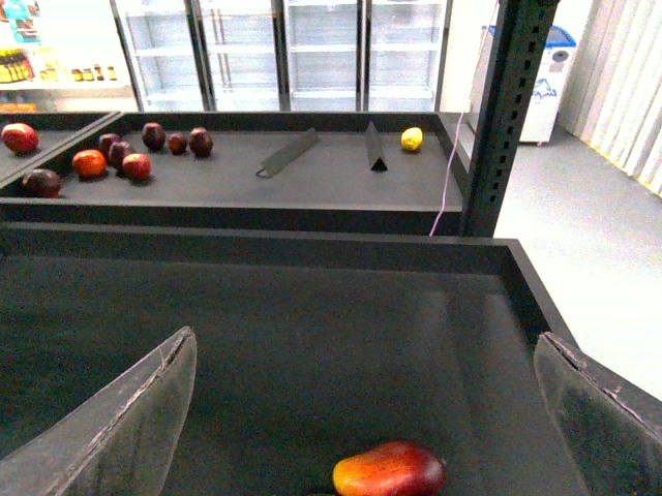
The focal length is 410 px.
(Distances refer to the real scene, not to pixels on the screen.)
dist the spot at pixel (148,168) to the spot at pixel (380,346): 88.7 centimeters
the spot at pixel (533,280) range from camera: 68.3 centimeters
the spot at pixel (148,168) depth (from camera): 117.3 centimeters
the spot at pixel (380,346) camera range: 64.7 centimeters
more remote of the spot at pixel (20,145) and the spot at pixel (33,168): the spot at pixel (20,145)
